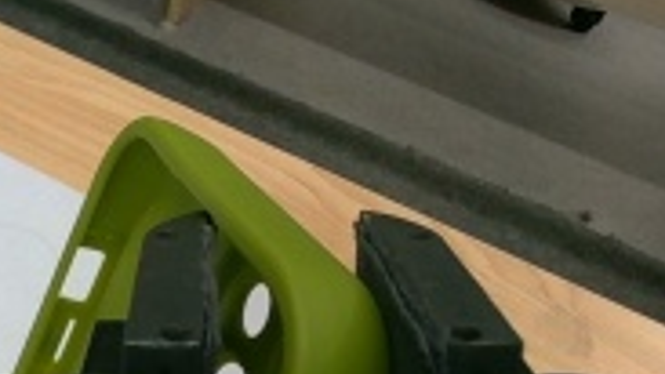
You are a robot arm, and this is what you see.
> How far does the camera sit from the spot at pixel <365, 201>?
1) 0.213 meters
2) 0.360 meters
2
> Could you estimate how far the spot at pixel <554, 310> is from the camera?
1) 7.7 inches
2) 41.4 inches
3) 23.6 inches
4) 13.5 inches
4
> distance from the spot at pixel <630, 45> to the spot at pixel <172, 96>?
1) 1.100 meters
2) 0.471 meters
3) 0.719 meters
1
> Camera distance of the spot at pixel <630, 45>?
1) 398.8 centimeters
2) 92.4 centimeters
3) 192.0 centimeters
3
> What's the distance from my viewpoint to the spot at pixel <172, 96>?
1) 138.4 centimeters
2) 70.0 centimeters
1
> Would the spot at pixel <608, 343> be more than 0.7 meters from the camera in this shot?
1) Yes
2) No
2
